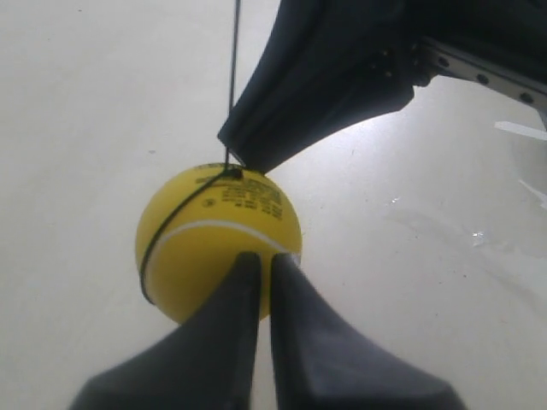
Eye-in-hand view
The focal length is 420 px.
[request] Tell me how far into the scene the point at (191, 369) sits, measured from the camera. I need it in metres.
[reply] Roughly 0.059 m.
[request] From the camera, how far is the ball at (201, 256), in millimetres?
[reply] I'd estimate 122 mm.
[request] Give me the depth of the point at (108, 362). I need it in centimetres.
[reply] Close to 19.9 cm.
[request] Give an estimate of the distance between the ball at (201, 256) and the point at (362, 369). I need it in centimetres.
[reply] Just about 7.0 cm.
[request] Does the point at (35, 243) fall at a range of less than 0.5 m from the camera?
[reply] yes
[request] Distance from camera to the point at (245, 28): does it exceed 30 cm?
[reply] yes
